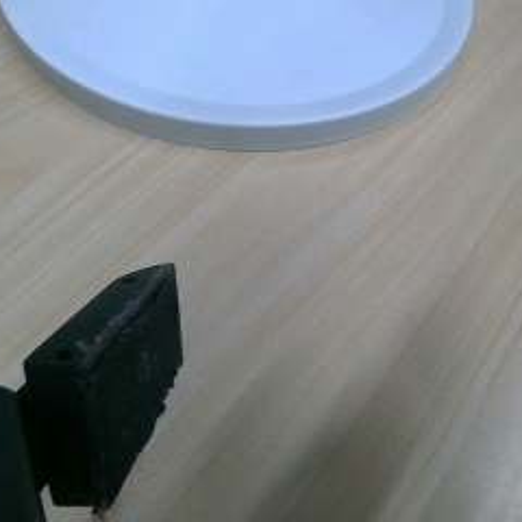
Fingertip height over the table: 3 cm
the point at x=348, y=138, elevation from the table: 0 cm
